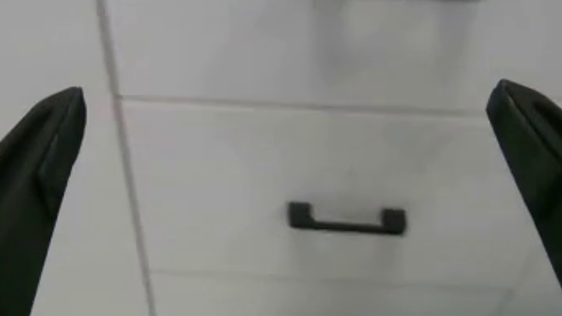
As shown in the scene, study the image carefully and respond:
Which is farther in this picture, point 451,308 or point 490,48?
point 451,308

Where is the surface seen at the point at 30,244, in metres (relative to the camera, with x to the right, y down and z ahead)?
(-0.046, 0.016, 0.097)

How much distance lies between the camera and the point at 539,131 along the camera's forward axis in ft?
0.373

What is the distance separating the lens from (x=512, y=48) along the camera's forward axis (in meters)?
0.372

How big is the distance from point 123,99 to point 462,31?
240 millimetres

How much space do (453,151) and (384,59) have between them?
108mm

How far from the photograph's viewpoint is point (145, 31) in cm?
34.7

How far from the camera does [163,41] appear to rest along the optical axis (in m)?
0.354

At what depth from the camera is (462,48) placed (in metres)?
0.369

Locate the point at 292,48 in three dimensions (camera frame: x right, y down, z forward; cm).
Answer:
(0.7, -7.5, 36.2)

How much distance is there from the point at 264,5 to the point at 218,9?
1.17 inches

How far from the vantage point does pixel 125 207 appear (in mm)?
455

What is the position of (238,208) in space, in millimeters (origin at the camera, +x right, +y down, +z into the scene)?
(-38, 44, 465)

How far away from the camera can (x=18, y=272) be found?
0.092 metres

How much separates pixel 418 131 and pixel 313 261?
173 millimetres

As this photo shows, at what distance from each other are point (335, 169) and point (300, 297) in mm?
179

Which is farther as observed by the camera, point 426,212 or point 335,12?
point 426,212

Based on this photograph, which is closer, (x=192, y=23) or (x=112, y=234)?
(x=192, y=23)

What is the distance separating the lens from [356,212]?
47.5 cm

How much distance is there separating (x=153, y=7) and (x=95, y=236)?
9.29 inches

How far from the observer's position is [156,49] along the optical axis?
1.172 feet
